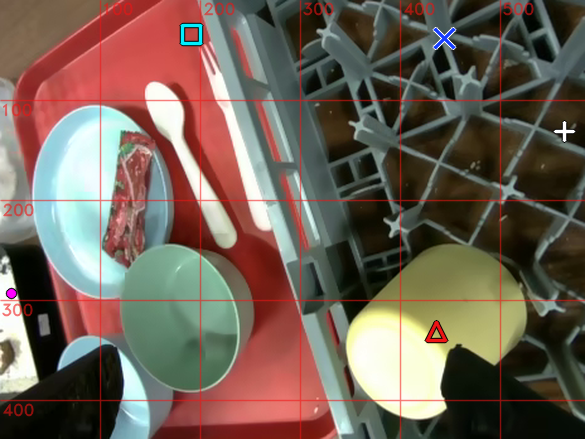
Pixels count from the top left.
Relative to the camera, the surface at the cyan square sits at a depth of 0.350 meters.
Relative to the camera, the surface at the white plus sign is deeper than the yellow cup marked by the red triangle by 0.059 meters.
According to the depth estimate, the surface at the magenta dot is 0.487 meters from the camera.
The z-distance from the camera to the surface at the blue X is 0.255 meters.
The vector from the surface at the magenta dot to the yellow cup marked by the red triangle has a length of 0.507 meters.
